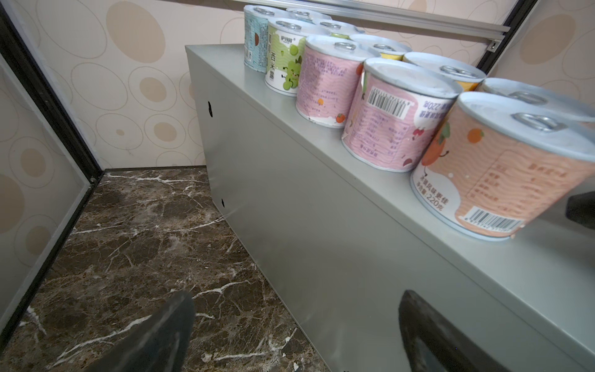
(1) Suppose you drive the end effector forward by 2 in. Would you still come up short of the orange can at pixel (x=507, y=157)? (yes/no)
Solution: No
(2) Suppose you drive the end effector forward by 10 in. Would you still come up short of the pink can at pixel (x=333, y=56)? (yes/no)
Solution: No
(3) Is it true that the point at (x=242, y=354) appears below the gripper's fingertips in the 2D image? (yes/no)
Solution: Yes
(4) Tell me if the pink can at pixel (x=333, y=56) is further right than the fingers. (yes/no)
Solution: Yes
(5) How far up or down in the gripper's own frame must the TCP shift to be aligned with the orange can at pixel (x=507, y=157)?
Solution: Up 2.1 in
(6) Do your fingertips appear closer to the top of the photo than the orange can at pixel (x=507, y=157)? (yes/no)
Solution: No
